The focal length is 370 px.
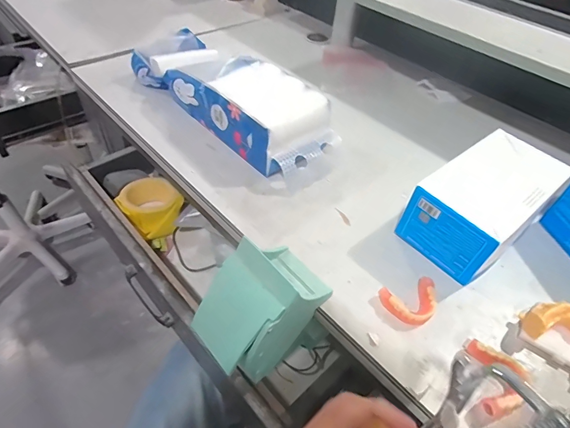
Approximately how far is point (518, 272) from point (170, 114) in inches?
21.14

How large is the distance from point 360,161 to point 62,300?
128.2cm

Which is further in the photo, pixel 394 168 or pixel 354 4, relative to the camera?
pixel 354 4

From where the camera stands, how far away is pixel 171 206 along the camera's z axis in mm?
645

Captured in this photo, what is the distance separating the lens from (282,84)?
0.53 meters

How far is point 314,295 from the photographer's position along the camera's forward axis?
0.36 m

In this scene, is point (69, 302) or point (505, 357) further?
point (69, 302)

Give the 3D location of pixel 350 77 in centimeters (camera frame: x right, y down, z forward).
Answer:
(13.0, -27.4, 73.5)

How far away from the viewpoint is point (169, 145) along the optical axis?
53.5cm

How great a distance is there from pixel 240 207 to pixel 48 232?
50.85 inches

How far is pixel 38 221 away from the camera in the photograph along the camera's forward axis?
1438 mm

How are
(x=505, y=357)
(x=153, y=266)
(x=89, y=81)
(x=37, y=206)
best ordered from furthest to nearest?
(x=37, y=206)
(x=89, y=81)
(x=153, y=266)
(x=505, y=357)

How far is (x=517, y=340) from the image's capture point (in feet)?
1.20

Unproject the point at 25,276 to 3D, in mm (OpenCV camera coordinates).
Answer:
(-951, 230, 1347)

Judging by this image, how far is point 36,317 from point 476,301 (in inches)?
57.55

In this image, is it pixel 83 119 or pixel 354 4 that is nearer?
pixel 354 4

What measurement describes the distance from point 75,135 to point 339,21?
46.14 inches

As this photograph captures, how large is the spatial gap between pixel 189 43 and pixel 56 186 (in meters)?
1.42

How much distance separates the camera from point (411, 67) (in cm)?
74.7

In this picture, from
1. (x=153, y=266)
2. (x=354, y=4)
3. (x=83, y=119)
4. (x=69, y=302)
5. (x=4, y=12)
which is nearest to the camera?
(x=153, y=266)

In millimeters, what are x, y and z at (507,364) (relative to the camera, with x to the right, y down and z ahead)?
(203, 137, 334)

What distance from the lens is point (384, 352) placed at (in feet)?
1.15

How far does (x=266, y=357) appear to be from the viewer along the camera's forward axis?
0.36 m
